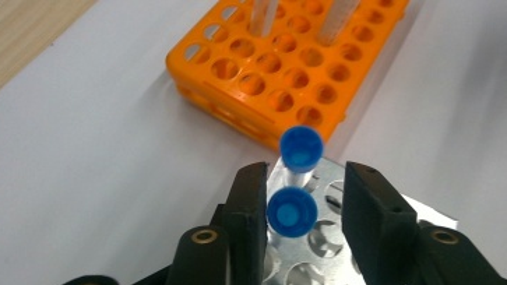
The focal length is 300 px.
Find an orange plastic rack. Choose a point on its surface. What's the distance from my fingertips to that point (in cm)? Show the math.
Where the fingertips would meet: at (303, 187), depth ~ 11.4 cm
Orange plastic rack: at (277, 81), depth ~ 20.8 cm
Forward = object depth - fingertip depth = 20.8 - 11.4 = 9.4 cm
Right of the fingertips ~ -1.0 cm
Down from the fingertips ~ -6.6 cm
Distance = sqrt(forward**2 + right**2 + down**2) = sqrt(9.4**2 + (-1.0)**2 + (-6.6)**2) = 11.5 cm
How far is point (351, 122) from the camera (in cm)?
26.0
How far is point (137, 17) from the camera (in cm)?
27.4
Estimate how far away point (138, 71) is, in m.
0.254
